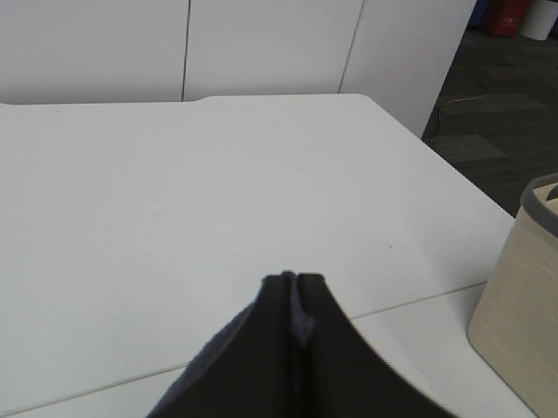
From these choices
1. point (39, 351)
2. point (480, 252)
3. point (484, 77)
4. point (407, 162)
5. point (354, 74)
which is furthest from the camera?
point (484, 77)

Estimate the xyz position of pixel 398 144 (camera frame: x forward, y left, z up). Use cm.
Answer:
(99.3, -24.7, 13.3)

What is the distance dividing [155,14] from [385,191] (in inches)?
20.84

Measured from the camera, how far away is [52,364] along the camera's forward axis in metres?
0.486

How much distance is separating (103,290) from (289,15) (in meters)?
0.700

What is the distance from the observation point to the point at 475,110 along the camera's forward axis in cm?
326.3

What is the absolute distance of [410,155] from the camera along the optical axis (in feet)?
3.154

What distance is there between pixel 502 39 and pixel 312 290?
5720mm

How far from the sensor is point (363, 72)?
3.914 ft

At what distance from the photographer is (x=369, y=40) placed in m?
1.140

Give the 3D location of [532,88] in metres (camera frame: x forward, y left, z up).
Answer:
(3.843, -2.045, 0.970)

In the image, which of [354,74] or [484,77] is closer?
[354,74]

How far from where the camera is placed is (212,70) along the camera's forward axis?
1.009 meters

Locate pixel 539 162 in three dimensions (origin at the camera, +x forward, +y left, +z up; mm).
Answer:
(2772, -1504, 270)

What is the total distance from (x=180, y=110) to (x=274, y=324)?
898 mm

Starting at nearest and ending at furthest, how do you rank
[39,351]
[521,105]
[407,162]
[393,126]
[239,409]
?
[239,409], [39,351], [407,162], [393,126], [521,105]

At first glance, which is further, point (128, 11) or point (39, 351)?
point (128, 11)

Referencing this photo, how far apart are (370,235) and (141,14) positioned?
22.54 inches

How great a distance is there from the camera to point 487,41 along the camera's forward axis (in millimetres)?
4826

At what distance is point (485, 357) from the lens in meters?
0.570

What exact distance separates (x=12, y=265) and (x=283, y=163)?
44.5cm

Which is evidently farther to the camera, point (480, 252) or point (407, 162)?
point (407, 162)

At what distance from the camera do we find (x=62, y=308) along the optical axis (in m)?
0.537
